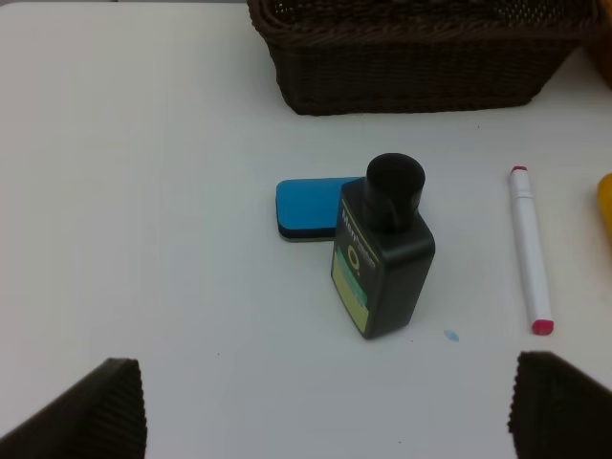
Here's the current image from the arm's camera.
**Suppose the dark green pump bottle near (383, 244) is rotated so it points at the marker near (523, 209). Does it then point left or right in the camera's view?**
right

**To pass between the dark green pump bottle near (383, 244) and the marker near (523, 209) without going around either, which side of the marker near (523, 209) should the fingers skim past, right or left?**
left

